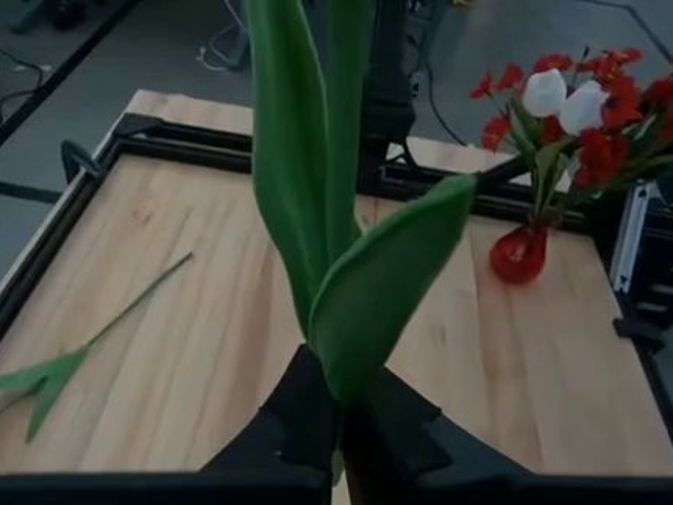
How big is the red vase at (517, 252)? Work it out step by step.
Actual span ≈ 7.6 cm
Edges: (515, 285), (519, 227)
Span in pixels = √((519 − 515)² + (285 − 227)²) = 58 px
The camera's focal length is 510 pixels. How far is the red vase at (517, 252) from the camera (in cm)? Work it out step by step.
Depth = focal length × actual span / span in pixels = 510 × 7.6 / 58 = 66.8 cm
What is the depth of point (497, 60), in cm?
309.0
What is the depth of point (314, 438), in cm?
6.6
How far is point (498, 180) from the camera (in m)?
0.72
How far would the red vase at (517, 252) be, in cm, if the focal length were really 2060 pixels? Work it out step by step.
Depth = focal length × actual span / span in pixels = 2060 × 7.6 / 58 = 269.9 cm
